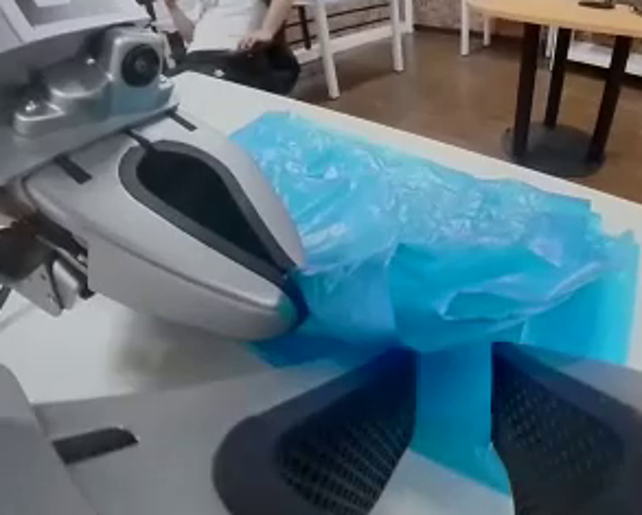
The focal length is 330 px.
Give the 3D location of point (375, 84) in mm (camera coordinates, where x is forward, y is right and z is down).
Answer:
(2383, 359, -1351)

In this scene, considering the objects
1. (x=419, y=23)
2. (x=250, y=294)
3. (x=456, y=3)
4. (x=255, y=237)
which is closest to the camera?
(x=250, y=294)

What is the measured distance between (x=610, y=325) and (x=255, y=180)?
0.575 feet

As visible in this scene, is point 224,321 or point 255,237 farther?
point 255,237

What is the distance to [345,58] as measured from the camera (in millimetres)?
3033

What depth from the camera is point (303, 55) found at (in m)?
3.11

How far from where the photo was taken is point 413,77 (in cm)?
233.9

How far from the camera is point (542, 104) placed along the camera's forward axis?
1683 mm

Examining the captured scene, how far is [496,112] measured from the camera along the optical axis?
1.72 metres

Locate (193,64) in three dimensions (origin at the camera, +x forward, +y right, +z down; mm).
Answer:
(1383, -622, -800)

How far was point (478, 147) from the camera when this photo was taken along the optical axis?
1511 mm

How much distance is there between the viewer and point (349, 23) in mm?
3287

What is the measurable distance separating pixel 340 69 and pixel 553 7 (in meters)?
2.28

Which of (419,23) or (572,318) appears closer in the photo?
(572,318)

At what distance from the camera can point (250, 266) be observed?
12.7cm

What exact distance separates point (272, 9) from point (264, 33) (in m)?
0.12

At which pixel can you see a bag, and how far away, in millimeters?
(450, 413), 124 millimeters

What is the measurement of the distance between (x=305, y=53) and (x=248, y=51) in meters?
2.21
